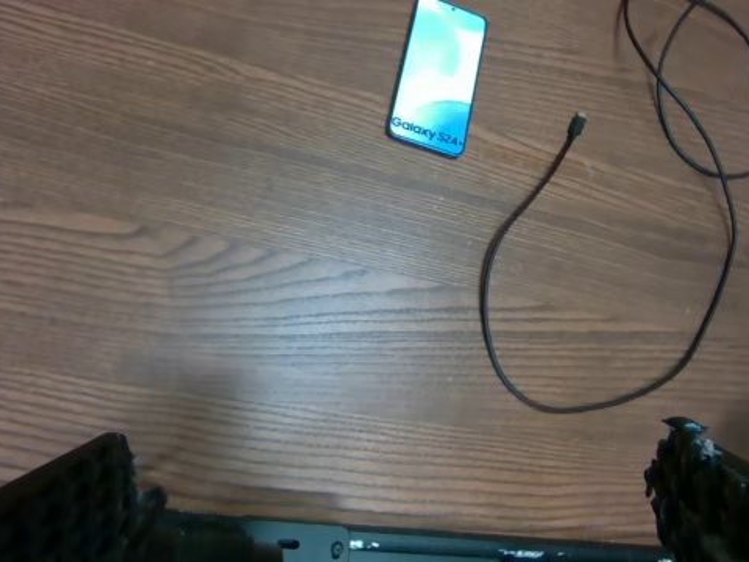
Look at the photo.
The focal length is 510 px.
- gripper approach offset of the phone near (436,88): 17.2 inches
- the phone near (436,88) offset left or right of the gripper: Right by 2.0 inches
